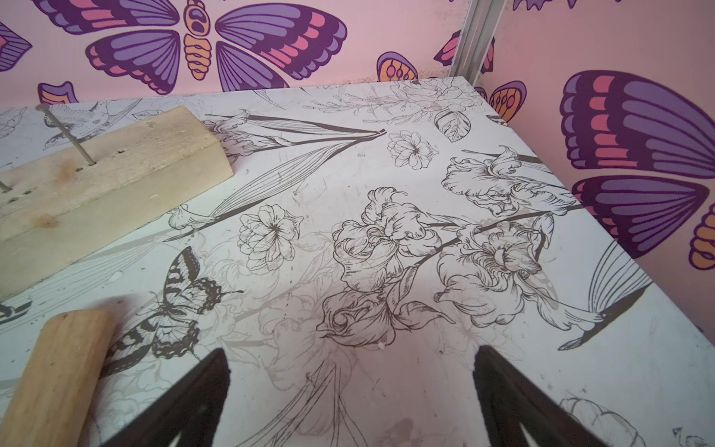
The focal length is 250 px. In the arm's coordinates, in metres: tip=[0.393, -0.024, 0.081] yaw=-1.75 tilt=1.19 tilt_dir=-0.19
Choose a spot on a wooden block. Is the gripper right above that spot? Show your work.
Wooden block: pixel (96, 185)
Where the gripper would land: (351, 396)
Error right in the image ≈ -0.198 m
Error up in the image ≈ 0.121 m
Image right, in the arm's axes = (cos(yaw), sin(yaw)) = (cos(-1.75), sin(-1.75)) = (-0.178, -0.984)
Image up, in the arm's axes = (-sin(yaw), cos(yaw)) = (0.984, -0.178)
Move = error right * image right + error up * image up = -0.198 * (-0.178, -0.984) + 0.121 * (0.984, -0.178) = (0.154, 0.173) m
New position = tip + move = (0.393, -0.024) + (0.154, 0.173) = (0.547, 0.149) m
Length of the move = sqrt(0.154^2 + 0.173^2) = 0.232 m
Lined up (within 0.02 m)? 0.232 >= 0.02, so no
